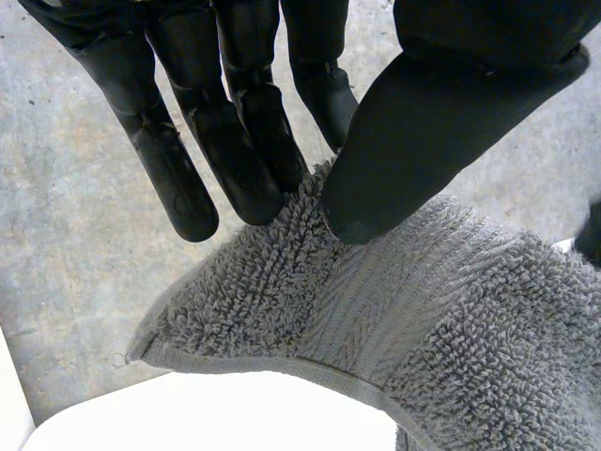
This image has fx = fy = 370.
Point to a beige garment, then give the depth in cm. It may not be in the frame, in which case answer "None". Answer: None
Please estimate how far the mottled grey floor near column 75, row 235 lies from the spot at column 91, row 229. Reply in plain English. It may not be in the frame, in which case answer "None". Answer: Somewhere around 2.4 cm.
i need the depth for the spot at column 43, row 406
Reply in plain English. Answer: 57.3 cm from the camera.
Checking: how far is the spot at column 71, row 337 from my camera right now? Reply in plain English. Answer: That's 58.2 cm.
